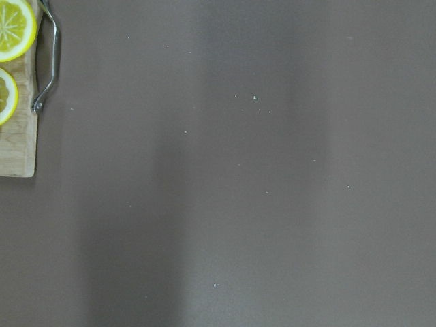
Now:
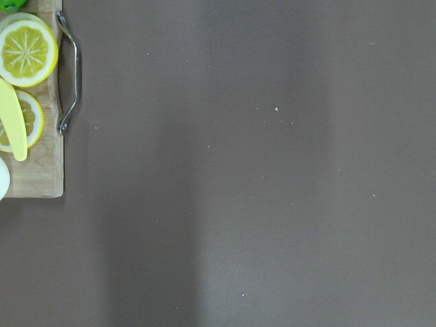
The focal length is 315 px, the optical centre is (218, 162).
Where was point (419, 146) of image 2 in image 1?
[394, 140]
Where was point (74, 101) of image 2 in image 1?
[51, 81]
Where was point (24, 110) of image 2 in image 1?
out of view
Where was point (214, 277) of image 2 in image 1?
[185, 265]
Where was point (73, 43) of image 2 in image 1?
[53, 22]
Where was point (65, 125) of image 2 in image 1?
[39, 103]
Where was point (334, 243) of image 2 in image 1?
[308, 234]
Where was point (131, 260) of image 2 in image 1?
[101, 246]
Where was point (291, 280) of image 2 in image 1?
[264, 270]
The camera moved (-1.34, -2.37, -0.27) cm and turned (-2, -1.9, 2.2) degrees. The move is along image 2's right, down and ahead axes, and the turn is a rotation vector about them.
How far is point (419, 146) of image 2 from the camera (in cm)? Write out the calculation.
In image 1: (394, 140)
Lens distortion: small
Without the rotation = (394, 140) rotated by (2, 1.9, -2.2) degrees = (407, 121)
Parallax in y = 121 - 146 = -25 px
Pixels from centre = 121 - 162 = -41 px
Depth = (focal length * move down - pixels from centre * move ahead) / parallax = (315 * (-2.37) - (-41) * (-0.27)) / (-25) = (-746.55 - 11.07) / (-25) = -757.62 / (-25) = 30.3 cm
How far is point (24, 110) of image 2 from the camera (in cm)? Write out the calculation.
In image 1: out of view, so can't triangulate
Depth: about 29.2 cm
